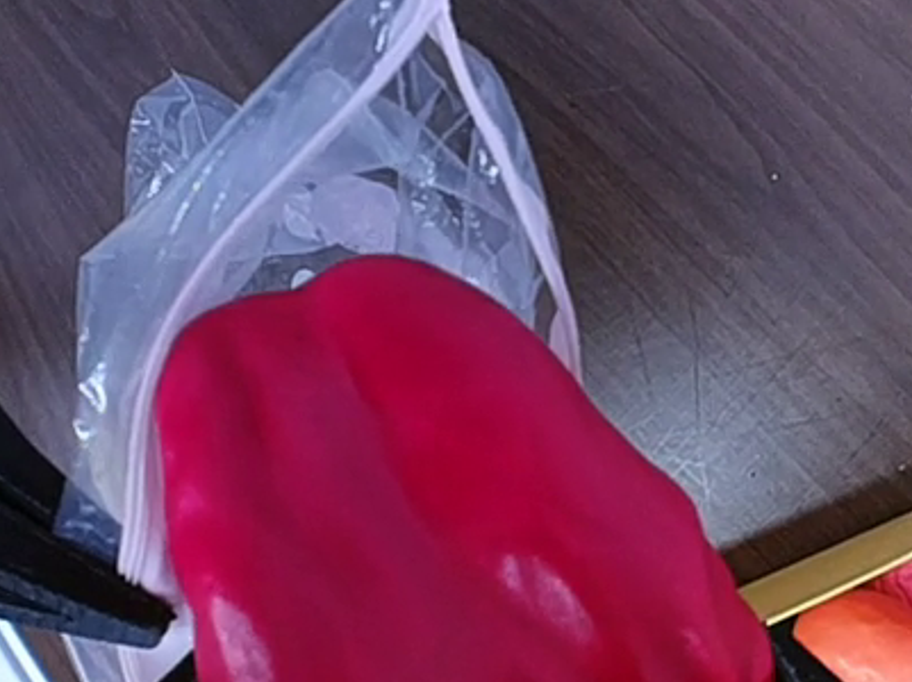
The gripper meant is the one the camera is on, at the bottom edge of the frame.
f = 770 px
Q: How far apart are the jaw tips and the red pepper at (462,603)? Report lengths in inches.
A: 1.0 inches
